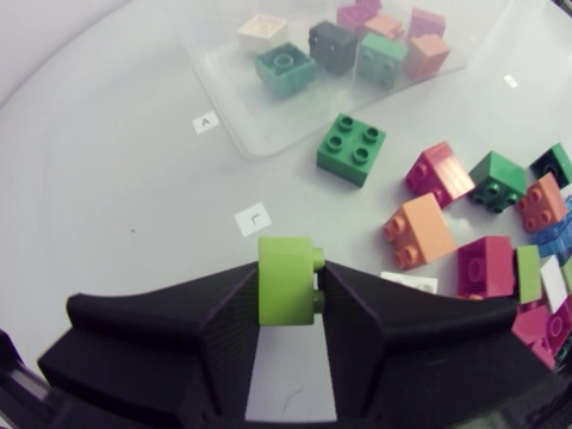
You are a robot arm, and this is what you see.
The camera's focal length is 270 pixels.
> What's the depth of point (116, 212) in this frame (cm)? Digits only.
16.8
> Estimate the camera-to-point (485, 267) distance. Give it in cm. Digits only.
10.7
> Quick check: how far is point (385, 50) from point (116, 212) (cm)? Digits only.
20.5
